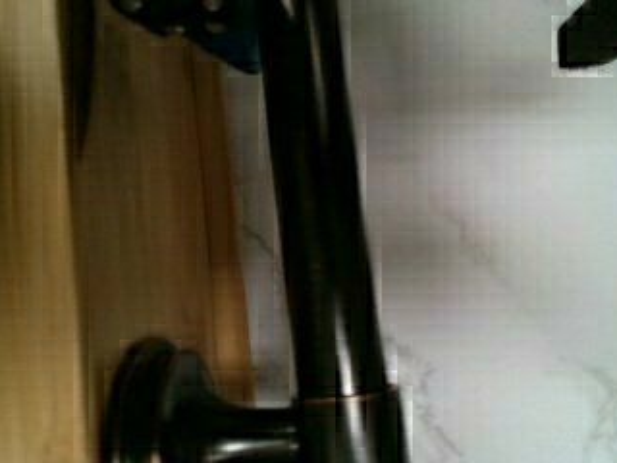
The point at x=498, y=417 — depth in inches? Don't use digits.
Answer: Eight inches
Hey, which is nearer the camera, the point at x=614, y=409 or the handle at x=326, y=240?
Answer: The handle at x=326, y=240
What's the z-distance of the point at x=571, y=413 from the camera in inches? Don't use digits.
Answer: Eight inches
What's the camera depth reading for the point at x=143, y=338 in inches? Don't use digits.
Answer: Six inches
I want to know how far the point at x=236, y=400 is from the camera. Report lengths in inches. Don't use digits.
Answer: Eight inches
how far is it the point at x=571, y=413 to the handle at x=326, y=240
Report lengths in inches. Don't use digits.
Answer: Five inches
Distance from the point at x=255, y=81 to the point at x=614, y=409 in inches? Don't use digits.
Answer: Seven inches
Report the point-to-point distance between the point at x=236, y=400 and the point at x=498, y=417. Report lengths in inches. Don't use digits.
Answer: Four inches
